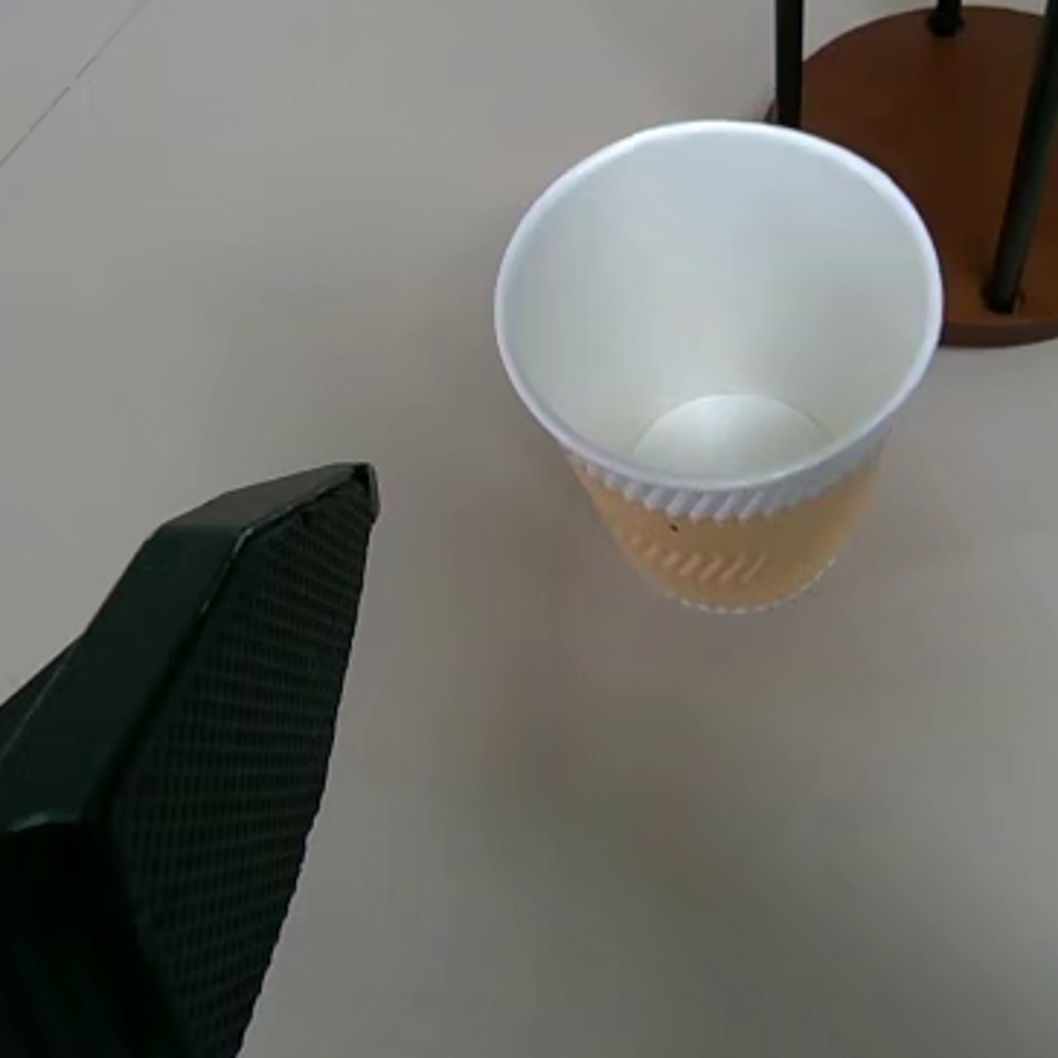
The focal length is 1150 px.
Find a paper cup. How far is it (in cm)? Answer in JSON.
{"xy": [722, 364], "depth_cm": 24.3}
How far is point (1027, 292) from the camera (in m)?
0.261
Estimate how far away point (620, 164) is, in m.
0.199
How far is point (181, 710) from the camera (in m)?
0.065
